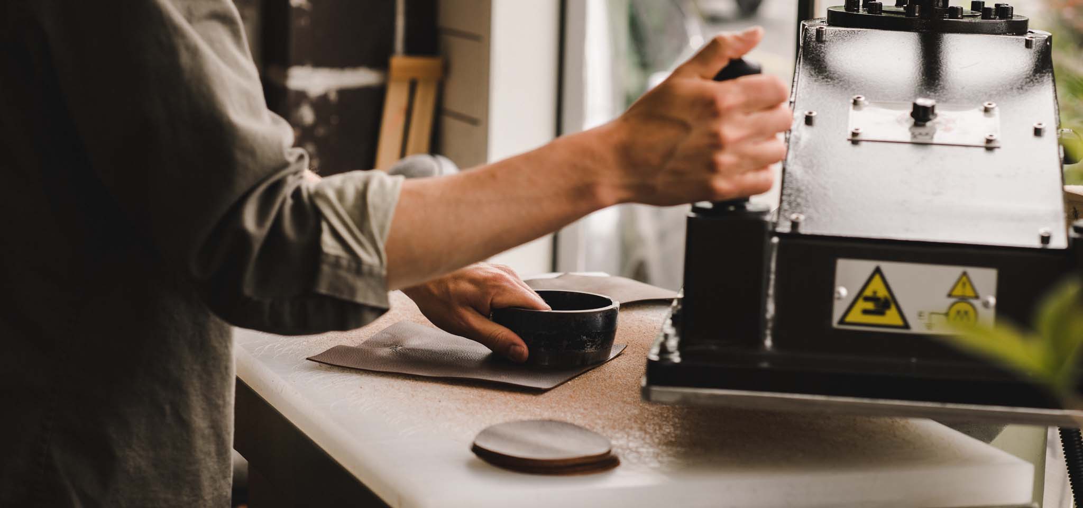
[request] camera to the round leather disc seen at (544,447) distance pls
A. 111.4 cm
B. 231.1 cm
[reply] A
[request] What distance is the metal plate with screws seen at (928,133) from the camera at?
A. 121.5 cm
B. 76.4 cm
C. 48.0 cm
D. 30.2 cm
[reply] A
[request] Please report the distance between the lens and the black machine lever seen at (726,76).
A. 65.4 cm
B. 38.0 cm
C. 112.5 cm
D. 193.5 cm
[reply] C
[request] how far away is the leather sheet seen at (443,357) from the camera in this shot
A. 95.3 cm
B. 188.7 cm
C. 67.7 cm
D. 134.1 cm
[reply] D
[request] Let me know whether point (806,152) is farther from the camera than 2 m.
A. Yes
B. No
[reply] B
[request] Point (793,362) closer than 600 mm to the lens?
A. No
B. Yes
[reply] A
